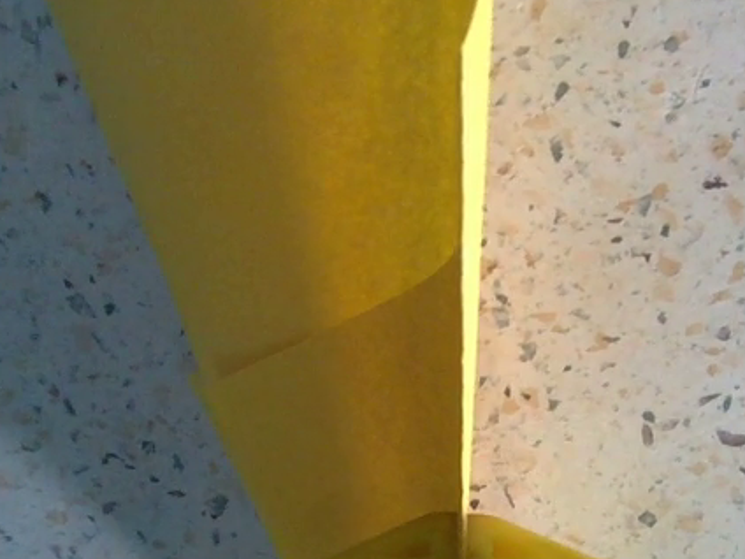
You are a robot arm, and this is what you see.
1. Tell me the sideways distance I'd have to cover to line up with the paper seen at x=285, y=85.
Around 27 mm to the left.
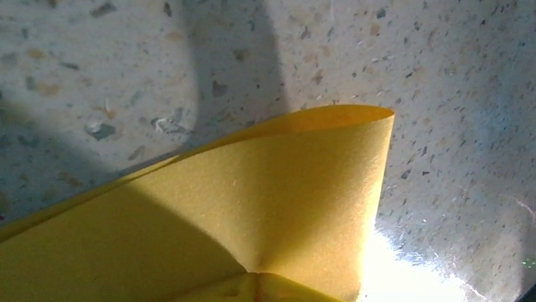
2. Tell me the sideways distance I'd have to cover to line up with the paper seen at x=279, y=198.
Around 5 mm to the right.
